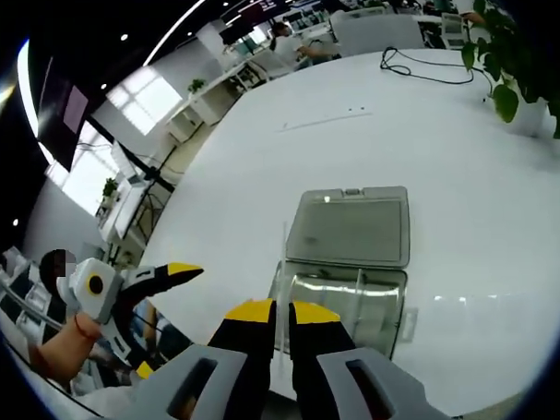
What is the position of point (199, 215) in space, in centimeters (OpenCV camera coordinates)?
(-22.2, 1.5, 50.8)

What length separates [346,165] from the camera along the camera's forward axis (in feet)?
1.13

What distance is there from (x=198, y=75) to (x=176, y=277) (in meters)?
6.20

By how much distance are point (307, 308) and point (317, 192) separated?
0.746 ft

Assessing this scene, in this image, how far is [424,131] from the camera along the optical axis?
28.7 centimetres

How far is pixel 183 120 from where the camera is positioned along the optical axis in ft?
12.83

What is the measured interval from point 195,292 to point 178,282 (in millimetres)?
175

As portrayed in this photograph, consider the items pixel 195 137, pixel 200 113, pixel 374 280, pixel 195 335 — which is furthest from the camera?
pixel 195 137

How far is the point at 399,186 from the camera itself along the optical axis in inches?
9.14

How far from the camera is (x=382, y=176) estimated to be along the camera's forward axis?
0.955 ft

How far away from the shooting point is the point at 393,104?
1.208ft

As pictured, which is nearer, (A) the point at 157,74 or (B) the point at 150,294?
(B) the point at 150,294

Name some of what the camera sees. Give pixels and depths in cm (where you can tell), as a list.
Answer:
- open plastic box (341,306): 21.9 cm
- clear divider (281,265)

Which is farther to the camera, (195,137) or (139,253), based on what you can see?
(195,137)

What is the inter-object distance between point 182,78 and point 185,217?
566.2cm

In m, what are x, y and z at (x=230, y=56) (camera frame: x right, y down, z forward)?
(-1.161, -3.555, 3.380)

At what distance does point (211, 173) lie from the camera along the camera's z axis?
61.3cm

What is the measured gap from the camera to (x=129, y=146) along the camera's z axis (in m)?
3.44
